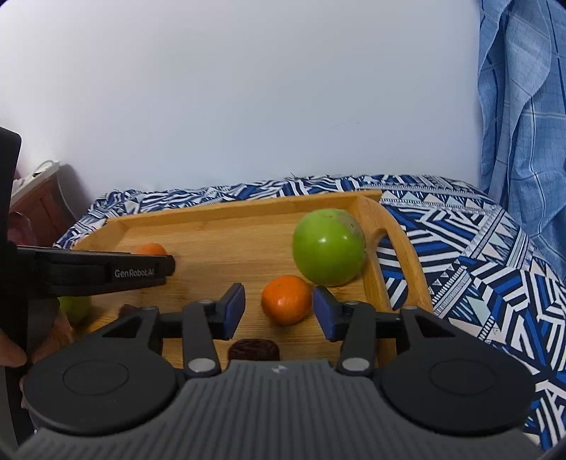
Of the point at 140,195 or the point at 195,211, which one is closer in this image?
the point at 195,211

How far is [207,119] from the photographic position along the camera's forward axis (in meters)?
0.431

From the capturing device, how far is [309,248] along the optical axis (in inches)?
7.31

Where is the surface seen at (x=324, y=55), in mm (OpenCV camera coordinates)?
(72, -269, 351)

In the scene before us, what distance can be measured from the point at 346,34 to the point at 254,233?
1.109 ft

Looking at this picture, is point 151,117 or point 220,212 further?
point 151,117

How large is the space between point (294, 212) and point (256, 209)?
43 millimetres

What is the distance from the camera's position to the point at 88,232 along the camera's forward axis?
39.1cm

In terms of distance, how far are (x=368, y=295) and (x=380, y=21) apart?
1.322 feet

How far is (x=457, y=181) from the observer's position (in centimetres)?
37.1

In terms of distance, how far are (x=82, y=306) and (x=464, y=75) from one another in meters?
0.619

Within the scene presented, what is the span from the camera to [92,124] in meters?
0.446

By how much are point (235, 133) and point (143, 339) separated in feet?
1.399

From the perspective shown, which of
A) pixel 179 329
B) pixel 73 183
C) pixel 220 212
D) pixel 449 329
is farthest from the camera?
pixel 73 183

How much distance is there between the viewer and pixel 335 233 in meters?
0.180

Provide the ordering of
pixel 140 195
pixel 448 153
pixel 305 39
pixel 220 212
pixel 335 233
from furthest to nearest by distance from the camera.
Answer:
pixel 140 195 > pixel 448 153 > pixel 305 39 > pixel 220 212 > pixel 335 233

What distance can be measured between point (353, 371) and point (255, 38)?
445 mm

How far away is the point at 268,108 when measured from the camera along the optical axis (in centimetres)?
41.2

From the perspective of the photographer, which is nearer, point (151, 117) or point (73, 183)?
point (151, 117)

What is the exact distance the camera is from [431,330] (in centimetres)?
7.2

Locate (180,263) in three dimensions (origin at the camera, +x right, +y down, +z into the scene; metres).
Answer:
(-0.100, 0.038, 0.252)

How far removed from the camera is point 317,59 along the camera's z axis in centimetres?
35.6

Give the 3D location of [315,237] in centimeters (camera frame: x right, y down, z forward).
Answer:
(2.6, 0.8, 18.3)
